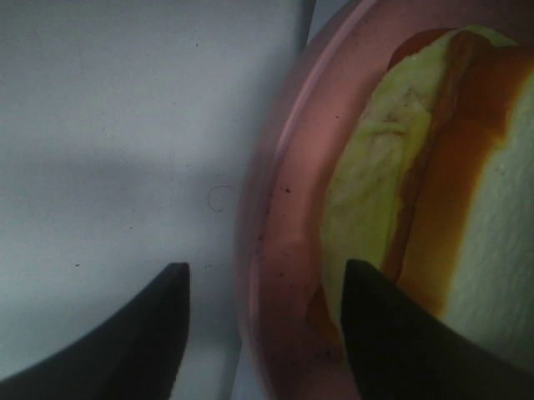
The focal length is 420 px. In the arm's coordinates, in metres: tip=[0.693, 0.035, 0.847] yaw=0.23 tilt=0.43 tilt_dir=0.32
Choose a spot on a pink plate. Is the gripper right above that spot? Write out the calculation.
Pink plate: at (335, 77)
Spot straight below the gripper: (181, 191)
Offset right in the image ≈ 0.046 m
Offset up in the image ≈ 0.057 m
Image right, in the arm's axes = (cos(yaw), sin(yaw)) = (cos(0.23), sin(0.23)) = (0.974, 0.228)
Image up, in the arm's axes = (-sin(yaw), cos(yaw)) = (-0.228, 0.974)
Move = offset right · image right + offset up · image up = 0.046 · (0.974, 0.228) + 0.057 · (-0.228, 0.974) = (0.032, 0.066) m
Goal = tip + move = (0.693, 0.035) + (0.032, 0.066) = (0.725, 0.101) m
Distance to move = √(0.032² + 0.066²) = 0.073 m
Lined up (within 0.02 m)? 0.073 ≥ 0.02, so no
